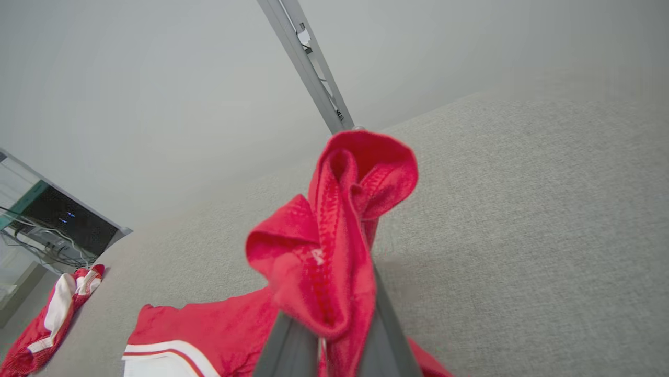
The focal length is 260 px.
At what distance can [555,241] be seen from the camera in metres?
0.18

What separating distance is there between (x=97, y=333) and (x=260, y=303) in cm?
31.5

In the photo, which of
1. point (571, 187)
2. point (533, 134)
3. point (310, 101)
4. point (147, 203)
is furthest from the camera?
point (147, 203)

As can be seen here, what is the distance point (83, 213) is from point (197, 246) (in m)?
1.35

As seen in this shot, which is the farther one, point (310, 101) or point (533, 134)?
point (310, 101)

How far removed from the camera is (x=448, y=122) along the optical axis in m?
0.34

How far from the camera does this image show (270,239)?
0.09 m

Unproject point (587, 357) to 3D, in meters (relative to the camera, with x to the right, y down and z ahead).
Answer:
(0.138, 0.092, 0.131)

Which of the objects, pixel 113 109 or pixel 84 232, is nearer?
pixel 113 109

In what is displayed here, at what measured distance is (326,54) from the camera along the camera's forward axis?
1.909ft

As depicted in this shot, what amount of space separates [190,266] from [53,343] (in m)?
0.29

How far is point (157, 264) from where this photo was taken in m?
0.41

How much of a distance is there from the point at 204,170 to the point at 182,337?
66.7 cm

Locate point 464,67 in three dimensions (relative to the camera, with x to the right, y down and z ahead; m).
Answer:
(0.301, -0.275, 0.581)

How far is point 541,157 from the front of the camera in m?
0.23

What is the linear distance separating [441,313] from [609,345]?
8.8 centimetres

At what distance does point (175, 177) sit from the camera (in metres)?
0.84

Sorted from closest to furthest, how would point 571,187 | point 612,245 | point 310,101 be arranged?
point 612,245 < point 571,187 < point 310,101

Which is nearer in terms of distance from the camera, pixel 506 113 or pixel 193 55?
pixel 506 113

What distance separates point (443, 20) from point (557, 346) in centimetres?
58.8

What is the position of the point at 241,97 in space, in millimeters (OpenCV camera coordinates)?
(-234, -229, 647)

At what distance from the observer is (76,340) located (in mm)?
368

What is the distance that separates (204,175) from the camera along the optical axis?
0.83 meters
